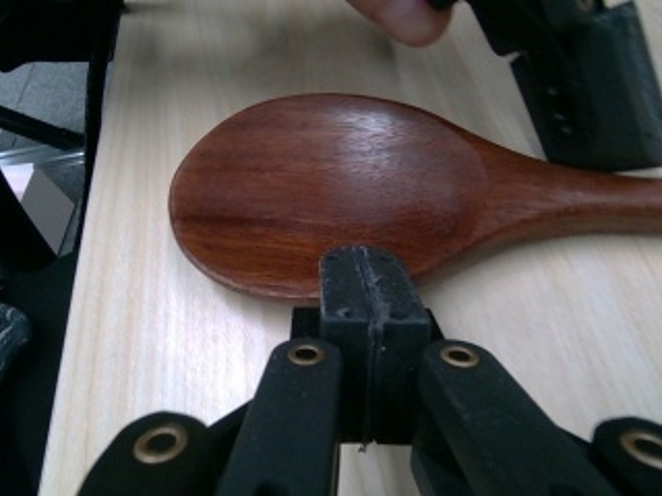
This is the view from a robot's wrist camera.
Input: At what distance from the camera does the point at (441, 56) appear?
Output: It's about 17.8 centimetres away.
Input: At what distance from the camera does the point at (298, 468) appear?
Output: It's about 4.8 centimetres away.
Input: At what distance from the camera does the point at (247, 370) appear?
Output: It's about 11.8 centimetres away.
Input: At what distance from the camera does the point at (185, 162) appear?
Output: It's about 13.8 centimetres away.
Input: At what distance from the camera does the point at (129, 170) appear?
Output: It's about 16.4 centimetres away.
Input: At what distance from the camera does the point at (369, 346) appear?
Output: It's about 7.2 centimetres away.
